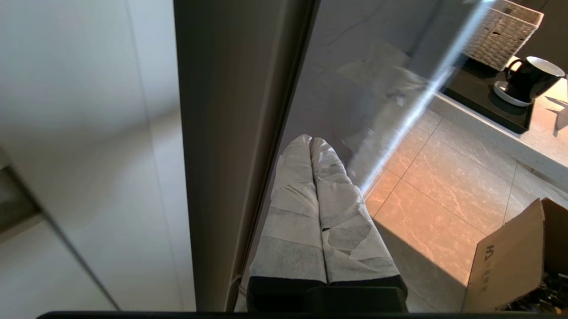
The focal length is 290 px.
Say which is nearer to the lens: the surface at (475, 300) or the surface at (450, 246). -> The surface at (475, 300).
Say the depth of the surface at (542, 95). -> Approx. 0.82 m.
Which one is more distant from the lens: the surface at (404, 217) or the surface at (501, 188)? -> The surface at (501, 188).
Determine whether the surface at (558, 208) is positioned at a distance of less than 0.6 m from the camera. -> No.
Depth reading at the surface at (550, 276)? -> Approx. 1.27 m.
